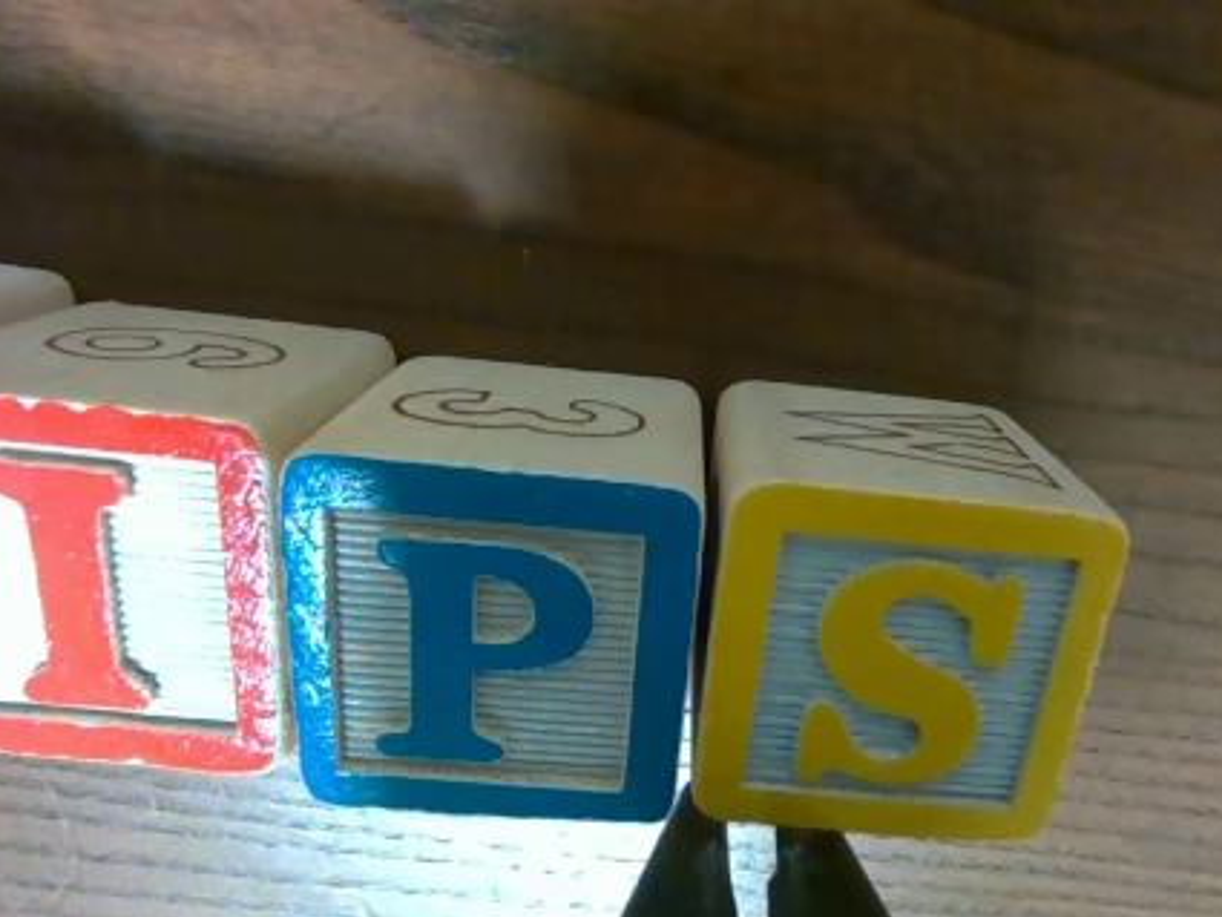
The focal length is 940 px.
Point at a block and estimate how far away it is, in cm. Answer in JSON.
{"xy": [918, 541], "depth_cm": 6.7}
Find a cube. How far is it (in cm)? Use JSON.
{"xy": [61, 447], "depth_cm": 6.2}
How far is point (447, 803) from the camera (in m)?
0.075
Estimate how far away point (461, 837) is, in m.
0.113
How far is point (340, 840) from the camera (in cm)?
11.3
